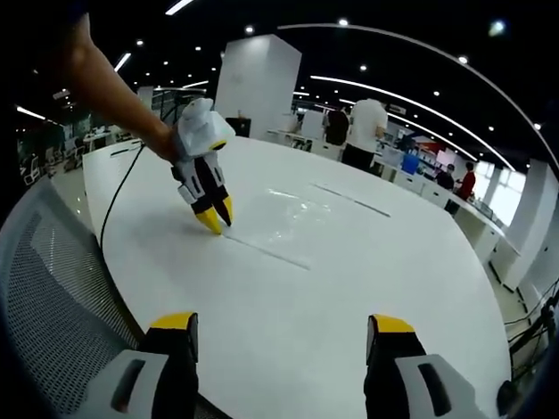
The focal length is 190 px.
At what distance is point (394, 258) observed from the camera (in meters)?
0.326

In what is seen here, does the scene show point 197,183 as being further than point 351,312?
Yes

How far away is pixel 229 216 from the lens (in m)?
0.318

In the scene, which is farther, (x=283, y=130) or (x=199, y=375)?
(x=283, y=130)

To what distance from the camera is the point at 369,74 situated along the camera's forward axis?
3224mm

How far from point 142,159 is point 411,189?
103.36 inches

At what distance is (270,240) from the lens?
0.317 metres

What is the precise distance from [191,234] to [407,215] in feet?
2.250

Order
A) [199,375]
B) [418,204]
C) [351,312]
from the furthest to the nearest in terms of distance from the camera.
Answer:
[418,204] > [351,312] > [199,375]

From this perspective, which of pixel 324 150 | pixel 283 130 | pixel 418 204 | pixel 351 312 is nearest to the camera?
pixel 351 312

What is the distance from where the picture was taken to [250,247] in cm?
29.1

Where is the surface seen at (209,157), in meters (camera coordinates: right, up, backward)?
(-0.117, 0.088, -0.291)

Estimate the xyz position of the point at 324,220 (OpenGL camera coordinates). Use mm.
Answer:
(102, -24, -413)

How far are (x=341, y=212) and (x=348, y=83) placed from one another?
4.915 meters

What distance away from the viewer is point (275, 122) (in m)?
2.806

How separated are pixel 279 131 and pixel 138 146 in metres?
2.107

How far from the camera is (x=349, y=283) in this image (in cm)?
25.1

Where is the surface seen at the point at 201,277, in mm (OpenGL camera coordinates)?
(-101, -86, -216)

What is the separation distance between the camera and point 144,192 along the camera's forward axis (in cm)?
38.9

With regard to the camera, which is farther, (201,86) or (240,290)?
(201,86)

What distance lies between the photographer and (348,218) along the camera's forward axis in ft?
1.464

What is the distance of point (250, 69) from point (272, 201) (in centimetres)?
276.7

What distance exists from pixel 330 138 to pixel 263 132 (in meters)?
1.063
